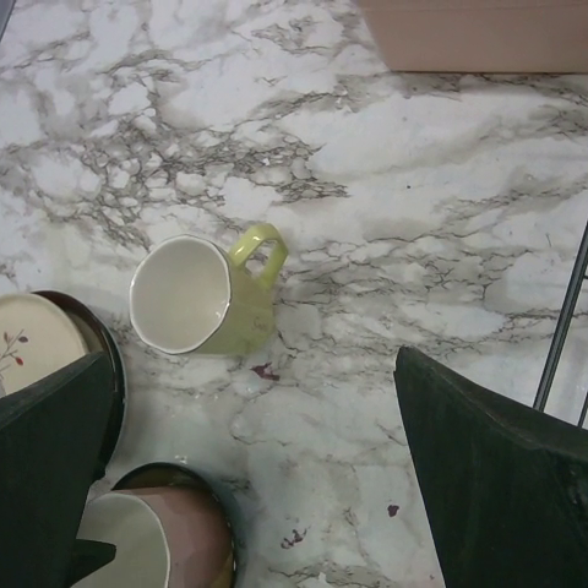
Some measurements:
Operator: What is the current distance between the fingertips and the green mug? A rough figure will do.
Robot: 23 cm
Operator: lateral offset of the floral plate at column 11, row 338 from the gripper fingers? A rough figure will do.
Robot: 24 cm to the left
